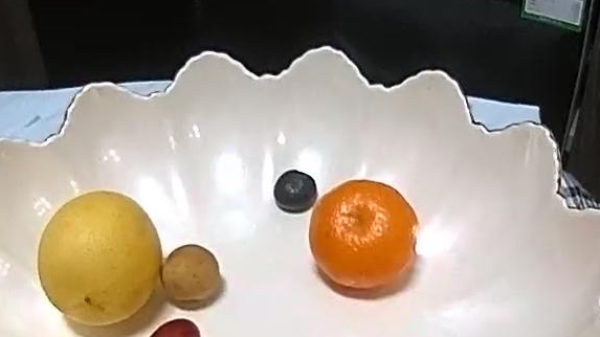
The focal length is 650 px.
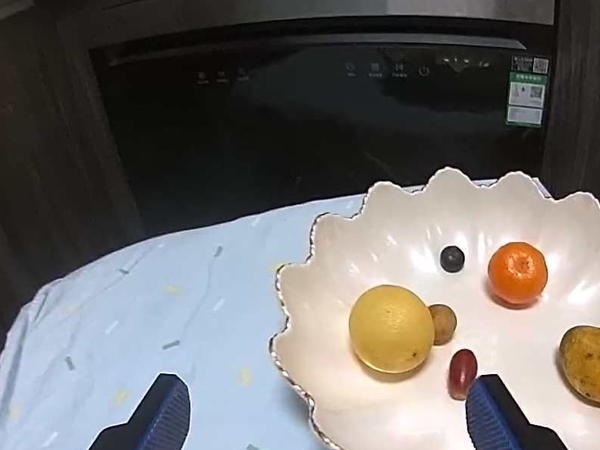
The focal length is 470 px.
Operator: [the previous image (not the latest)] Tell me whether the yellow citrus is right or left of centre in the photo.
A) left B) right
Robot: A)
